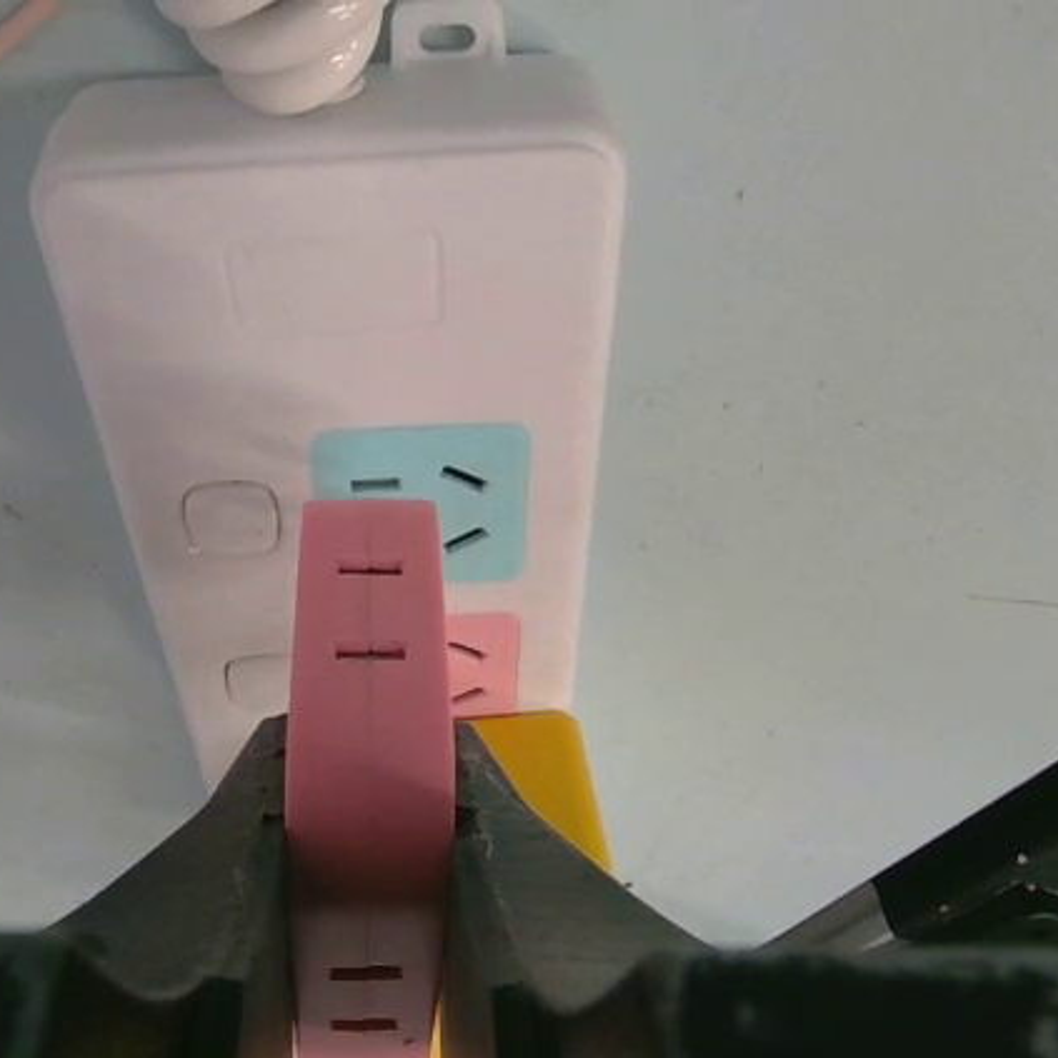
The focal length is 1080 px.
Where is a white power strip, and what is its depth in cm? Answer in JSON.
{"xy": [333, 273], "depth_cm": 14.5}
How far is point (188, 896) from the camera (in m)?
0.084
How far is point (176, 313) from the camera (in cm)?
14.9
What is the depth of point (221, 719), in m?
0.213
